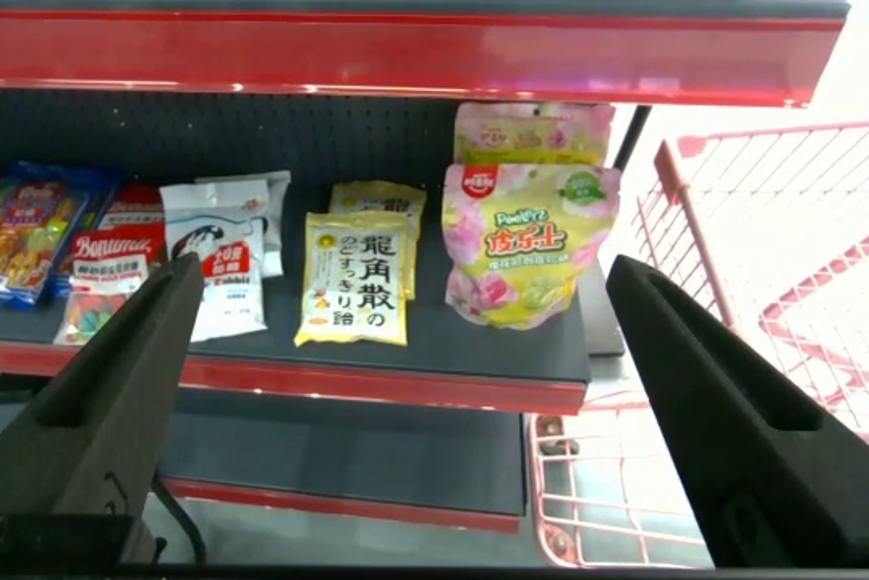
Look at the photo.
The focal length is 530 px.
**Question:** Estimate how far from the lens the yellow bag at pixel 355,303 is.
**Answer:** It's roughly 63.9 centimetres from the lens.

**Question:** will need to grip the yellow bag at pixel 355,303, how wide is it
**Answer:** Probably around 12.0 centimetres.

